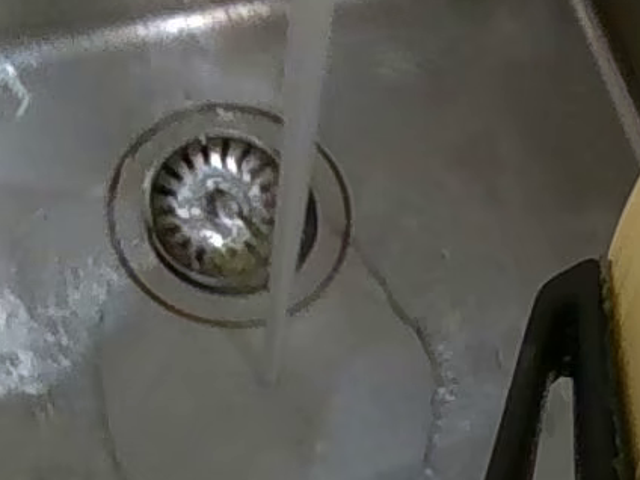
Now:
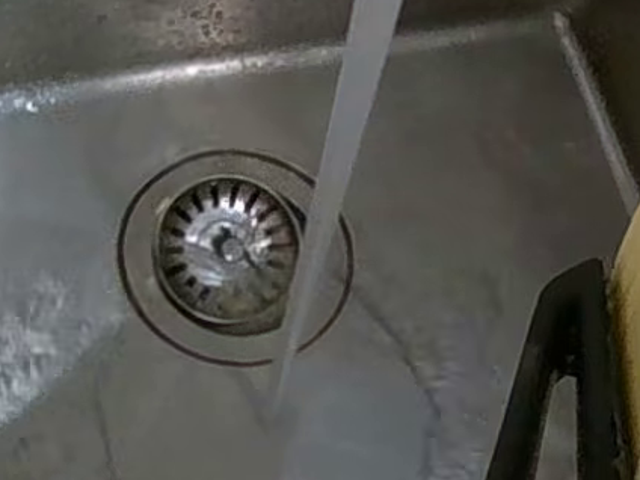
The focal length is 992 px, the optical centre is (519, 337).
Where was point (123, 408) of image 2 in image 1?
[120, 375]
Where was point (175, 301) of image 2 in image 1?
[170, 263]
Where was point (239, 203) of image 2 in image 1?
[230, 159]
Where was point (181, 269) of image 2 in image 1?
[175, 230]
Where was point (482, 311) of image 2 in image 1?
[486, 262]
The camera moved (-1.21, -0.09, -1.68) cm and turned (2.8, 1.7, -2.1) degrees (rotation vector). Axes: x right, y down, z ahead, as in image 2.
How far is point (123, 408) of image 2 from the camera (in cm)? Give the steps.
Match in image 1: (120, 375)
Lens distortion: small
With the camera's turn undone = (120, 375) rotated by (-2.8, -1.7, 2.1) degrees = (82, 409)
Disparity in x = 82 - 123 = -41 px
Pixels from centre = 82 - 519 = -437 px
Depth = (focal length · move right - pixels from centre · move ahead) / disparity = (992 · (-1.21) - (-437) · (-1.68)) / (-41) = (-1200.32 - 734.16) / (-41) = -1934.48 / (-41) = 47.2 cm
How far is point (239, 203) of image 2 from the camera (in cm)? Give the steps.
Match in image 1: (230, 159)
Lens distortion: small
With the camera's turn undone = (230, 159) rotated by (-2.8, -1.7, 2.1) degrees = (206, 196)
Disparity in x = 206 - 239 = -33 px
Pixels from centre = 206 - 519 = -313 px
Depth = (focal length · move right - pixels from centre · move ahead) / disparity = (992 · (-1.21) - (-313) · (-1.68)) / (-33) = (-1200.32 - 525.84) / (-33) = -1726.16 / (-33) = 52.3 cm
